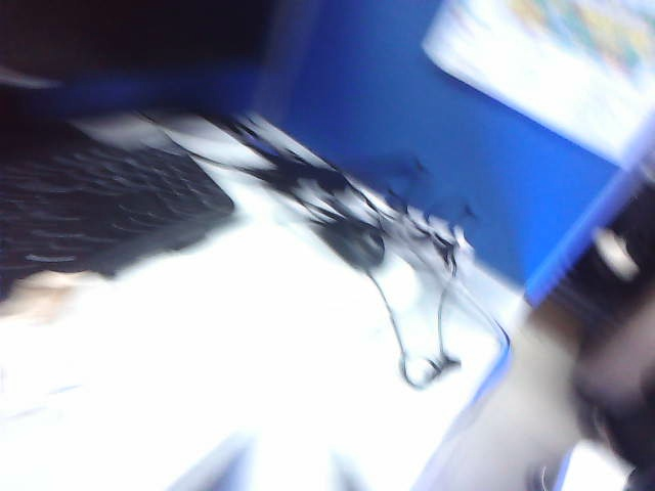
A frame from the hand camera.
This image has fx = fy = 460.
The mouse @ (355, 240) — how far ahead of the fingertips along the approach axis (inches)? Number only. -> 16.1
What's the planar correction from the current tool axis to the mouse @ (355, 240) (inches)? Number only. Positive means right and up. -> 1.1, -6.9
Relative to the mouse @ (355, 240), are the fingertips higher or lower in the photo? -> lower
